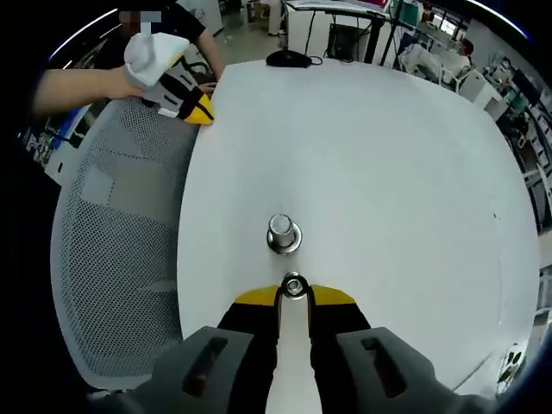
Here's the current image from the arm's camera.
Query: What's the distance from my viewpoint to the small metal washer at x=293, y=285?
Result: 12.5 centimeters
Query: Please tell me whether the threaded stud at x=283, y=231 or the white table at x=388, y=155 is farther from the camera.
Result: The white table
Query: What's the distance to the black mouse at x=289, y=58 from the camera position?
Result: 33.6 centimeters
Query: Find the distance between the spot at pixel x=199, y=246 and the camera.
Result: 20.0 centimeters
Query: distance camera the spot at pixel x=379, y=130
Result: 26.5 centimeters
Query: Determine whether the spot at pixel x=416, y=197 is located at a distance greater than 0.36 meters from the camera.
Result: No
